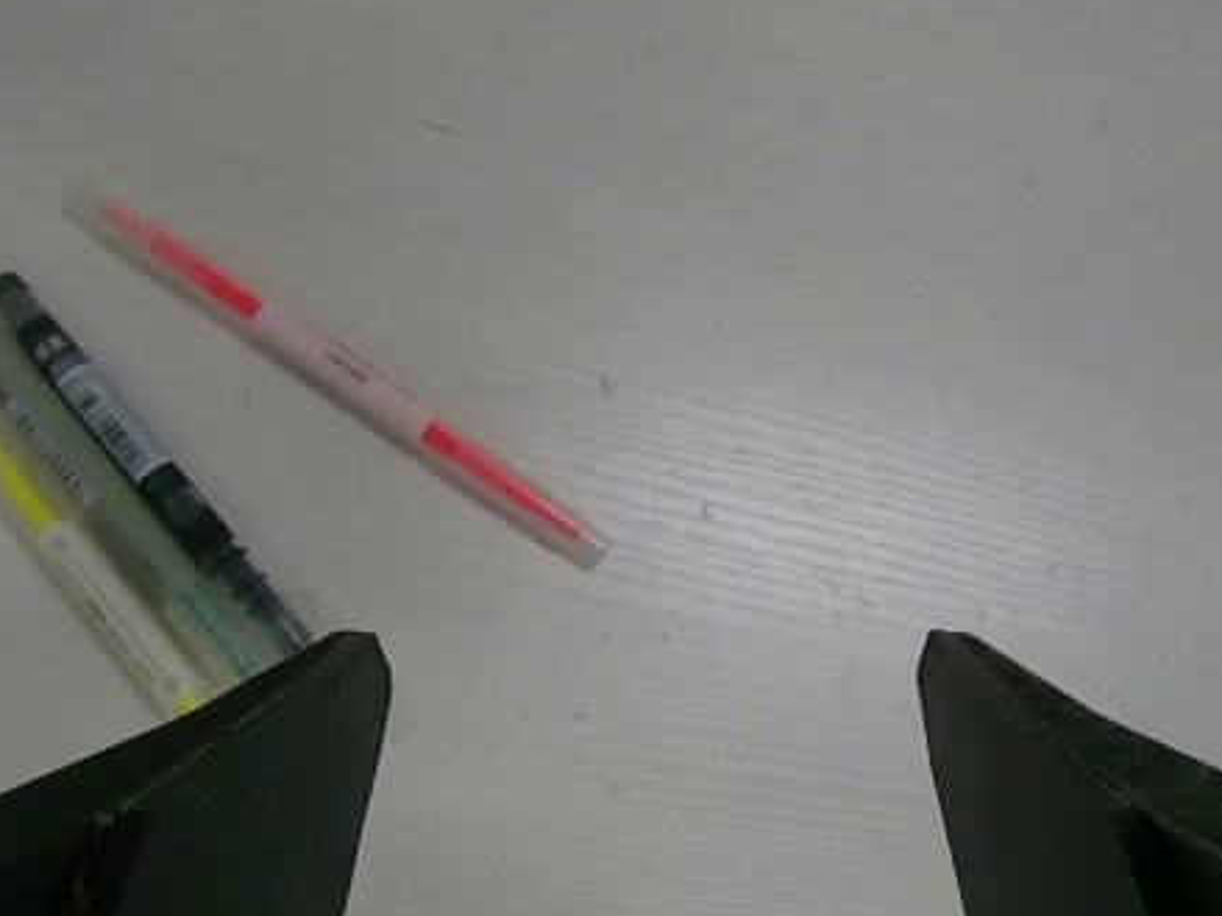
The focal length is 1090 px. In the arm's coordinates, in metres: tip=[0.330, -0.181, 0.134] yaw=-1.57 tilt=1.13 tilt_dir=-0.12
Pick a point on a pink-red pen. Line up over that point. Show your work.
Pink-red pen: at (118, 226)
Spot straight below the gripper: (545, 714)
Gap right in the picture ≈ -0.106 m
Gap up in the picture ≈ 0.113 m
Picture right, in the arm's axes = (cos(yaw), sin(yaw)) = (cos(-1.57), sin(-1.57)) = (0.001, -1.000)
Picture up, in the arm's axes = (-sin(yaw), cos(yaw)) = (1.000, 0.001)
Move = gap right * picture right + gap up * picture up = -0.106 * (0.001, -1.000) + 0.113 * (1.000, 0.001) = (0.113, 0.106) m
Goal = tip + move = (0.330, -0.181) + (0.113, 0.106) = (0.443, -0.075) m
Length of the move = sqrt(0.113^2 + 0.106^2) = 0.155 m
Lined up before moving (within 0.02 m)? 0.155 >= 0.02, so no
